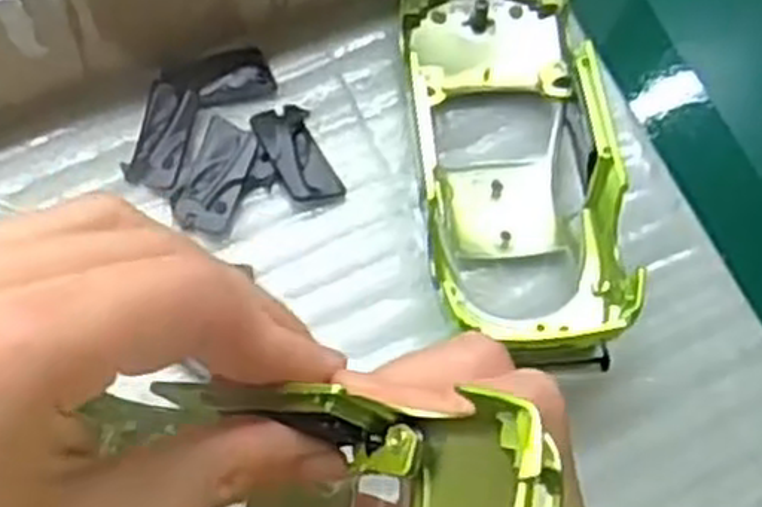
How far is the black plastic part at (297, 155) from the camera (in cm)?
30.9
